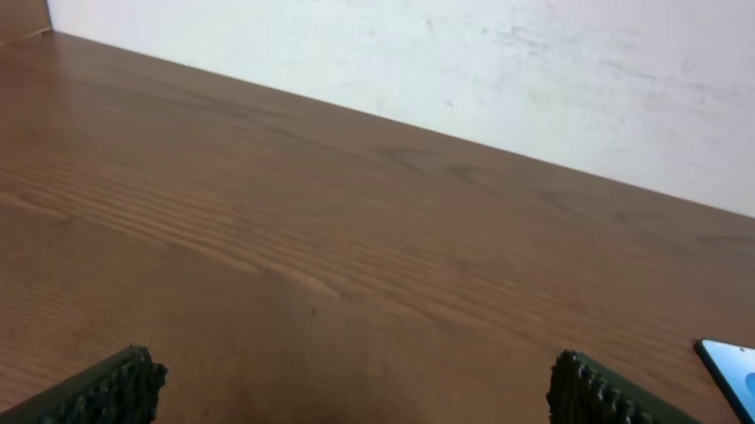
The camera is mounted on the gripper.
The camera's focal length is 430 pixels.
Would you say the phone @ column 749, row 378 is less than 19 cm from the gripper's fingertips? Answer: No.
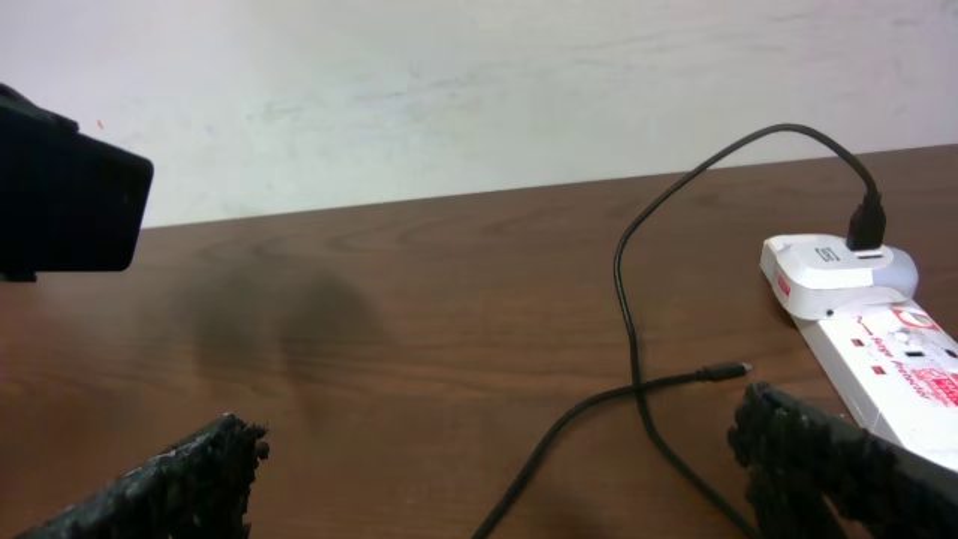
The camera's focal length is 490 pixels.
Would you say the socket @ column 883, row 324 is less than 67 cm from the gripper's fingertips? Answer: Yes.
